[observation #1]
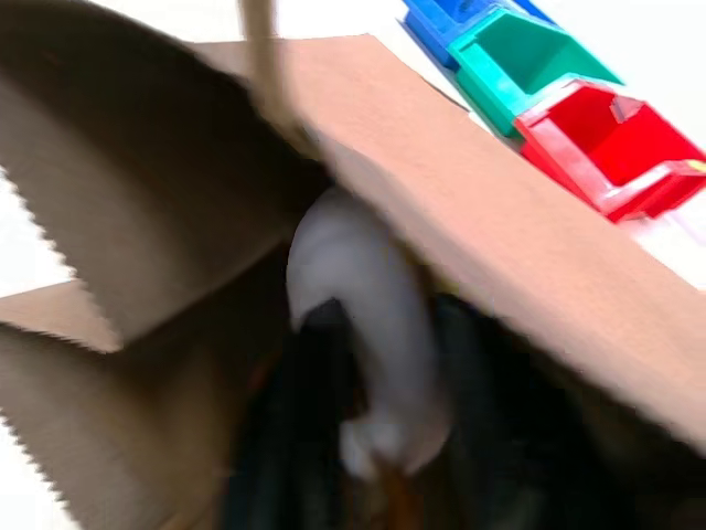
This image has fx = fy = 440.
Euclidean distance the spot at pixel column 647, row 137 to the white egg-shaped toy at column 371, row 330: 45.2 cm
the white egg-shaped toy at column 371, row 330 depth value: 8.9 cm
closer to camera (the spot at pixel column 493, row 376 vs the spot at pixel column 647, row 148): the spot at pixel column 493, row 376
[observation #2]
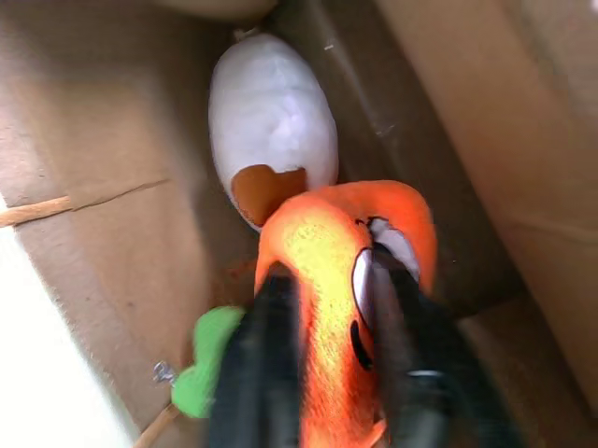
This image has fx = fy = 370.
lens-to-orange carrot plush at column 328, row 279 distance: 8.6 cm
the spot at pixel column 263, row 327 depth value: 7.3 cm
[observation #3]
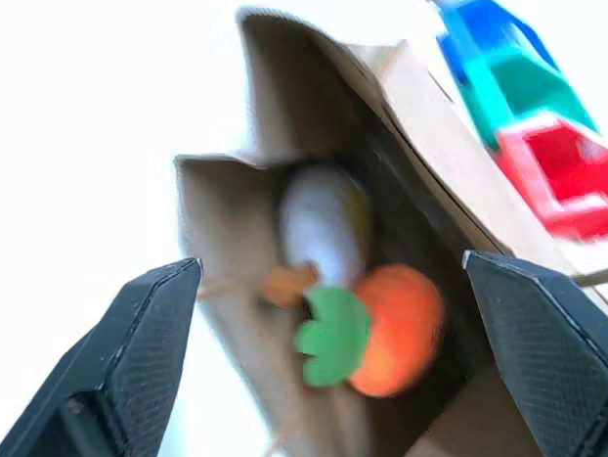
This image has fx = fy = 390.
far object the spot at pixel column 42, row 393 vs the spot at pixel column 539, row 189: the spot at pixel column 539, row 189
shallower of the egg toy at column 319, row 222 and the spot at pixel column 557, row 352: the spot at pixel column 557, row 352
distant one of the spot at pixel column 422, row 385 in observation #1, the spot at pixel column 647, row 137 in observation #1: the spot at pixel column 647, row 137 in observation #1
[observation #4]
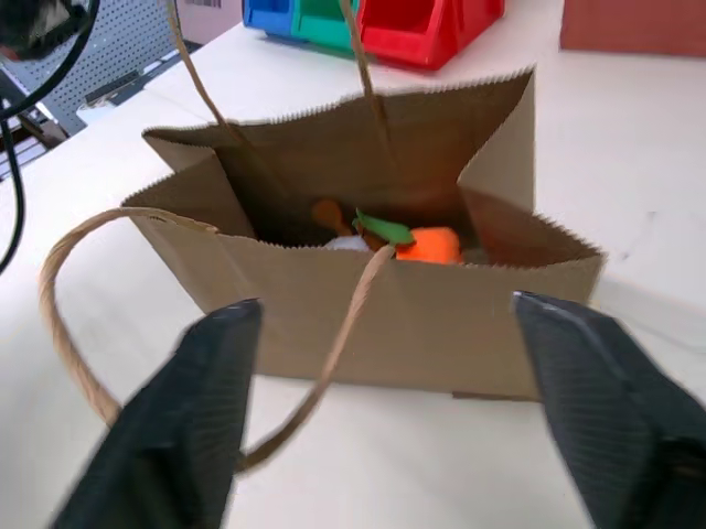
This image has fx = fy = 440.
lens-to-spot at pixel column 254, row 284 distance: 21.4 cm
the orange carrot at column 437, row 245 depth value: 26.7 cm
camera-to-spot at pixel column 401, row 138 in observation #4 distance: 25.4 cm
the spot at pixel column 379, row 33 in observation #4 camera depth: 48.4 cm
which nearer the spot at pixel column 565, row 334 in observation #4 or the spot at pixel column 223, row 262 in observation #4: the spot at pixel column 565, row 334 in observation #4
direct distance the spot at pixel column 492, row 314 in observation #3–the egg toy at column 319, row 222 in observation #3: 12.3 cm
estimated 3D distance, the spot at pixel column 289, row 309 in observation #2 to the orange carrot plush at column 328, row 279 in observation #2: 1.4 cm
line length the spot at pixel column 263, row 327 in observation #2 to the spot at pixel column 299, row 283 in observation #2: 1.6 cm
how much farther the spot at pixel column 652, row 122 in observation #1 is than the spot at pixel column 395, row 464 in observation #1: 31.6 cm
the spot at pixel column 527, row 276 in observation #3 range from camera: 7.7 cm
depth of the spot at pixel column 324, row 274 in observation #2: 8.7 cm
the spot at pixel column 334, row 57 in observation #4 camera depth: 56.3 cm
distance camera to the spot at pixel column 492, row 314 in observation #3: 8.9 cm
